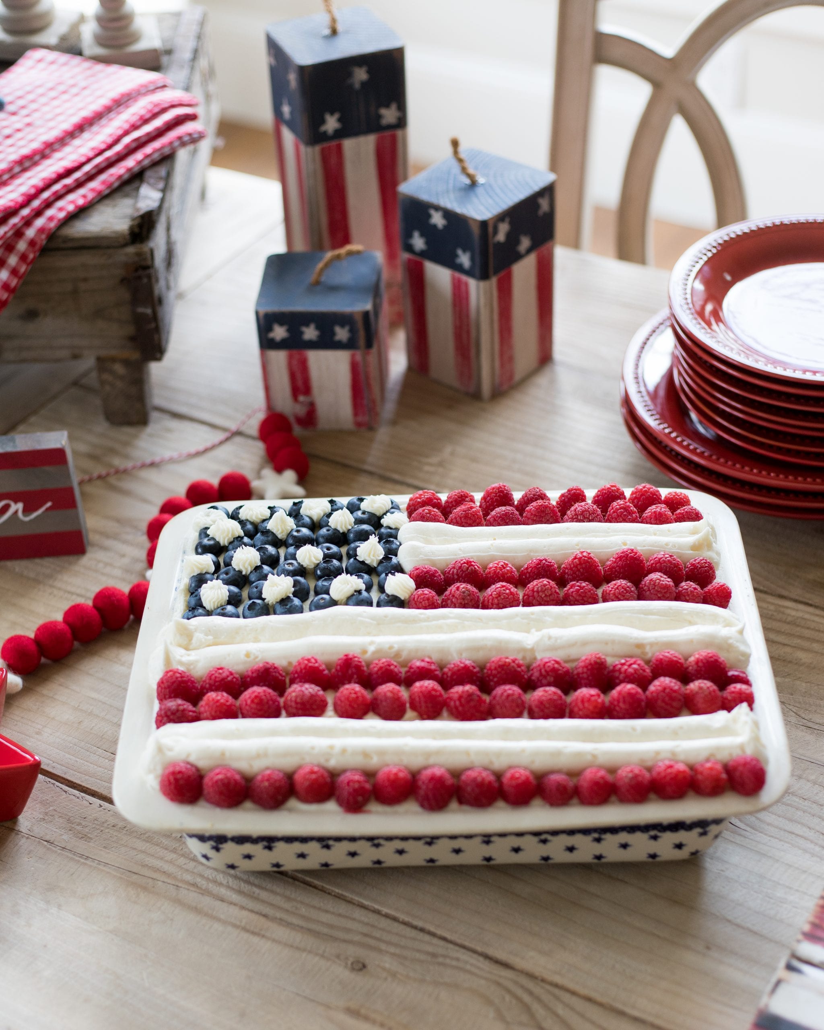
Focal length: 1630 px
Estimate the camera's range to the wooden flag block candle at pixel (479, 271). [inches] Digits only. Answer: 43.5
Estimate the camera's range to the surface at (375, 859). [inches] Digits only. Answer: 34.7
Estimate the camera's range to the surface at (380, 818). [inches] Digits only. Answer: 33.2
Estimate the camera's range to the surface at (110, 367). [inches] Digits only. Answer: 45.1
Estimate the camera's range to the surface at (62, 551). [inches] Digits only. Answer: 42.1
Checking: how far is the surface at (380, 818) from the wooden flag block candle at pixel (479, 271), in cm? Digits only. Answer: 41.9
